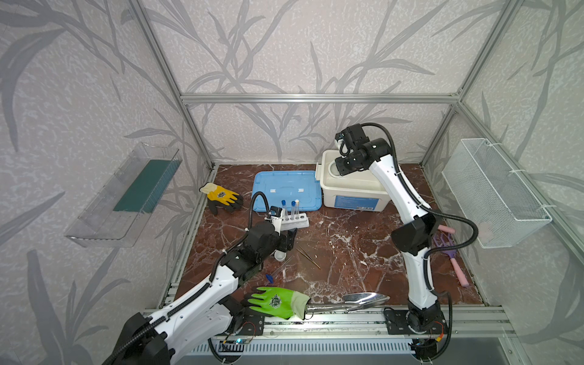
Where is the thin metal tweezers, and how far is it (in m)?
(306, 255), 0.903 m
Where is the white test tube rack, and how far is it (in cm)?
(295, 220), 97.2 cm
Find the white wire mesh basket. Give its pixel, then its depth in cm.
(497, 206), 65.2 cm
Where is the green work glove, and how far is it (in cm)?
(286, 303), 78.6 cm
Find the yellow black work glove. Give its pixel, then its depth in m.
(218, 198), 1.067 m
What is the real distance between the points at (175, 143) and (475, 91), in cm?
128.4
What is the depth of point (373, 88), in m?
0.97
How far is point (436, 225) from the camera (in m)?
0.56
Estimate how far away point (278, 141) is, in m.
1.18
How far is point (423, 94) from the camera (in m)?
0.98
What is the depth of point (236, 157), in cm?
126.8
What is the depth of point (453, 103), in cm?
98.5
